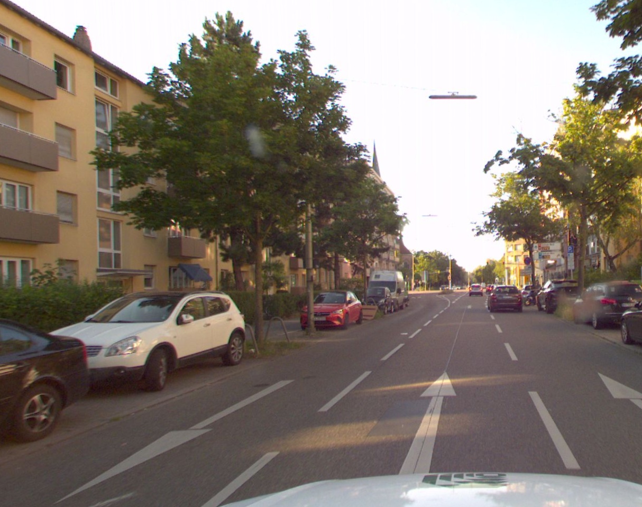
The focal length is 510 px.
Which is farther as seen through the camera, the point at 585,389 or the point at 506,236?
the point at 506,236

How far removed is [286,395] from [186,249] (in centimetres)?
2449

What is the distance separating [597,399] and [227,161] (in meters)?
8.50

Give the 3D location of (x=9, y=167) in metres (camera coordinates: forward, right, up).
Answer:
(22.49, -10.68, 3.01)

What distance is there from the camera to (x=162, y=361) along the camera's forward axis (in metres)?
9.27

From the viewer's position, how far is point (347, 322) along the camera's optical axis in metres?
20.0

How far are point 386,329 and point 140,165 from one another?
9.97 metres

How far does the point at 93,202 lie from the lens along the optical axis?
26.3 m

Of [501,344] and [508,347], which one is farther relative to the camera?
[501,344]

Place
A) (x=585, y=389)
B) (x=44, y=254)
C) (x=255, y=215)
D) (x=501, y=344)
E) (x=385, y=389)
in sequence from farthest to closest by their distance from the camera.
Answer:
(x=44, y=254)
(x=255, y=215)
(x=501, y=344)
(x=385, y=389)
(x=585, y=389)

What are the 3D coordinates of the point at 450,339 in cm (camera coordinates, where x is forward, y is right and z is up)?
(1381, 363, -236)

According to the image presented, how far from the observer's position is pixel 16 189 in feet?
75.0

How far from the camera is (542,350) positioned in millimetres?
10664

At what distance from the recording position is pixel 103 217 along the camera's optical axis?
27375mm

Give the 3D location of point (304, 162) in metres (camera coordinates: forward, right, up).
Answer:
(11.91, -0.22, 1.96)

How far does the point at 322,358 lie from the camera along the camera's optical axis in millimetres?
12161

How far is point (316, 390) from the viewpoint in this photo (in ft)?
26.4

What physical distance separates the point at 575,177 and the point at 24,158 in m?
20.4

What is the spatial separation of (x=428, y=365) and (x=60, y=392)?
5.47 metres

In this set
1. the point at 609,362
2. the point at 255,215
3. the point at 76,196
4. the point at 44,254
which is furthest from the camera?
the point at 76,196

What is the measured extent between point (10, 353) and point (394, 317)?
21342 mm

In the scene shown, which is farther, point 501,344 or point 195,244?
point 195,244

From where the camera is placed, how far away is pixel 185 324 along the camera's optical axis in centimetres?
1000
